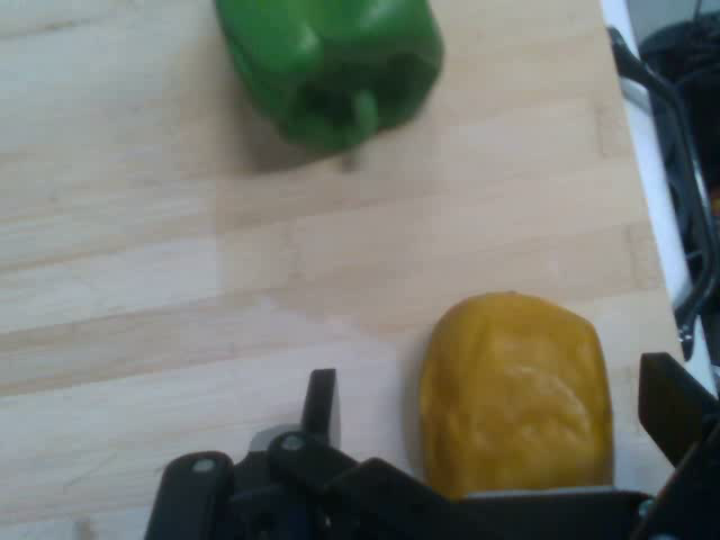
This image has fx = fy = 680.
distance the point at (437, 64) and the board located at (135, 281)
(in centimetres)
13.6 centimeters

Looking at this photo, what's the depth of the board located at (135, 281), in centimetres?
25.9 centimeters

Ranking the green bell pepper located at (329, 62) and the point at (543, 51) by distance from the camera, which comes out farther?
the point at (543, 51)

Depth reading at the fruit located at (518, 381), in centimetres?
19.7 centimeters

